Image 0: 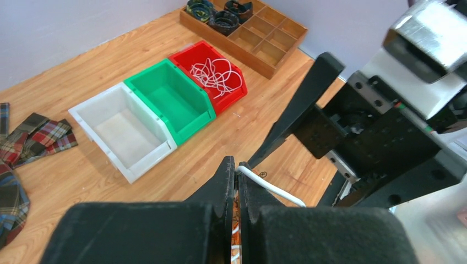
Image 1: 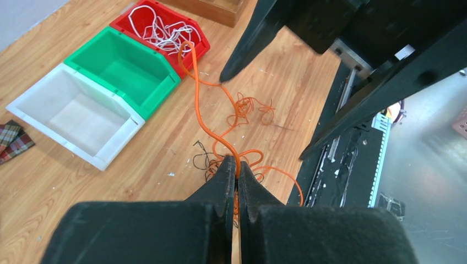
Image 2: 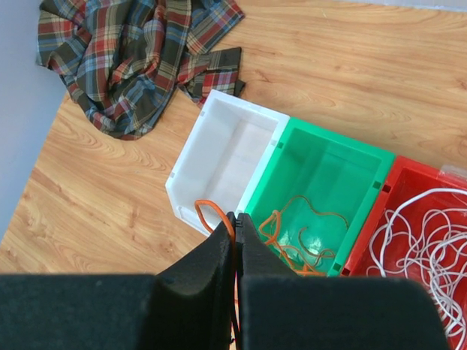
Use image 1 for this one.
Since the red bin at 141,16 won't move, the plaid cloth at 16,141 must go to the right in the image to meet it.
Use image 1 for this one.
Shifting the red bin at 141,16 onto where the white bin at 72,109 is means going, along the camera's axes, 4.7 inches to the left, 8.8 inches down and 2.3 inches back.
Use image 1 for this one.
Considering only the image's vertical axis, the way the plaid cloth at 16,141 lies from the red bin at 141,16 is down.
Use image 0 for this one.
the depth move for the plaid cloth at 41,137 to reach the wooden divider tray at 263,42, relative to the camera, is farther
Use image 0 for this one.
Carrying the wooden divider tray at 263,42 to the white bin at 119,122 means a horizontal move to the left in the frame.
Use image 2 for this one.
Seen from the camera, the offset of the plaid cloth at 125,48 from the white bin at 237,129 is 8.0 inches to the left, 6.2 inches up and 3.5 inches forward.
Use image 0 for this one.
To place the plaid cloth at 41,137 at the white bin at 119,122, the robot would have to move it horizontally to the right in the image.
